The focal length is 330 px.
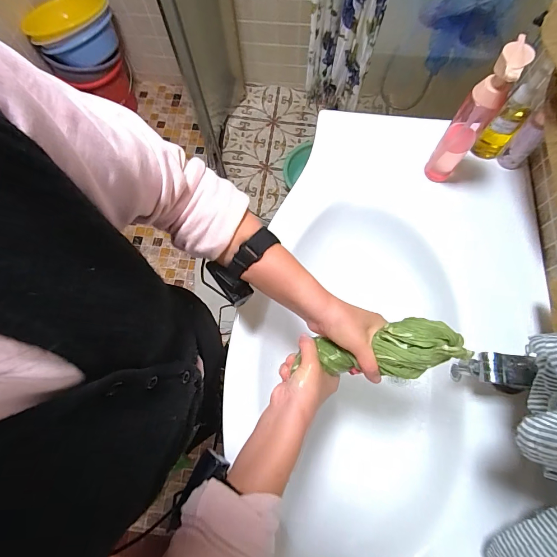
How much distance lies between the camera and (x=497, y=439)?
489 millimetres

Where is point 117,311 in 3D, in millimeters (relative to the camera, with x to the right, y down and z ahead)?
(-130, 27, 262)

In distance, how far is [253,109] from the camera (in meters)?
1.95

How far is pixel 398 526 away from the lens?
483 mm

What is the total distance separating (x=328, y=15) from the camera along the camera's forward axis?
0.57 meters

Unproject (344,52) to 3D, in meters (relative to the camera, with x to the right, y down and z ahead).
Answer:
(0.128, -0.440, 0.634)

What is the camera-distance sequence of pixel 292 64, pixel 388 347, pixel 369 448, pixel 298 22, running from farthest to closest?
pixel 292 64
pixel 298 22
pixel 369 448
pixel 388 347

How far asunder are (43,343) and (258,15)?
1.98 metres

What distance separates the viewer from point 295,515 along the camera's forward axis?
51.0 cm

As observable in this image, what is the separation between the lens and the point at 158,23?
174.1 centimetres

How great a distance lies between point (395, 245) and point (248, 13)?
163.6 centimetres

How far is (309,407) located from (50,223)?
12.04 inches

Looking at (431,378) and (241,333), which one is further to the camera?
(431,378)

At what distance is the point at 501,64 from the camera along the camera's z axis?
0.42 m

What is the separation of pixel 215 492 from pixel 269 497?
0.172ft

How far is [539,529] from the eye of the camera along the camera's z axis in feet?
1.22

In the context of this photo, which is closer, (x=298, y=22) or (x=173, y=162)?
(x=173, y=162)

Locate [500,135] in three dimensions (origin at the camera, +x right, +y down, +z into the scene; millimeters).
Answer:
(433, -279, 633)

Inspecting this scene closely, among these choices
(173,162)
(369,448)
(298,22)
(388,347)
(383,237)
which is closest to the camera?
(173,162)

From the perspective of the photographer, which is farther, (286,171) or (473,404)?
(286,171)

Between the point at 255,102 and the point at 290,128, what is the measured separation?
0.29 metres

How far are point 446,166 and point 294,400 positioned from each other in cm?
51.7

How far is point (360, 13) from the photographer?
562mm
